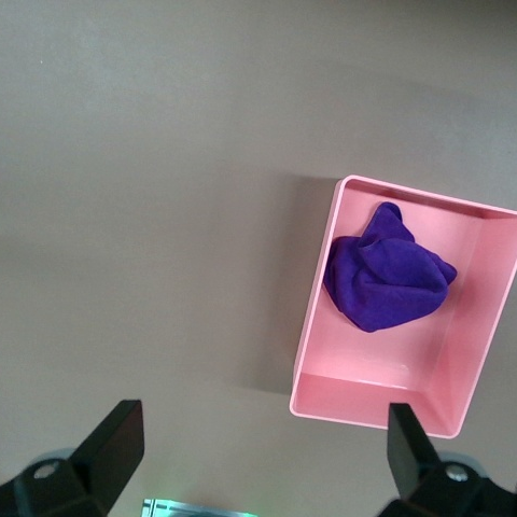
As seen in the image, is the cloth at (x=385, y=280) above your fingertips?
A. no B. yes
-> B
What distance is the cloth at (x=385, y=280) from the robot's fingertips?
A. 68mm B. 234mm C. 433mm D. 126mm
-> C
